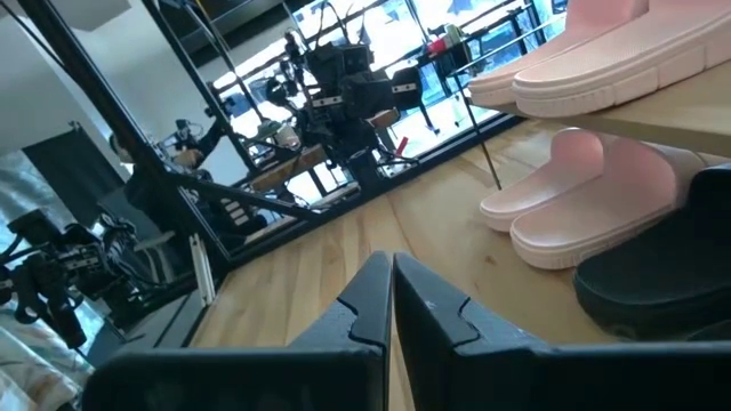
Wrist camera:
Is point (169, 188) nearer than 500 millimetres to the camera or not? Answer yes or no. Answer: no
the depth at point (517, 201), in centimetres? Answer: I'd say 43.6 centimetres.
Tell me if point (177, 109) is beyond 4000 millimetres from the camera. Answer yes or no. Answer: no
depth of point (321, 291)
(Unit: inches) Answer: 20.1 inches.
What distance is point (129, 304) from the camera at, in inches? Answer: Point (129, 304) sits about 31.8 inches away.
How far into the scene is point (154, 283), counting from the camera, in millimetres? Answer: Roughly 849 millimetres.
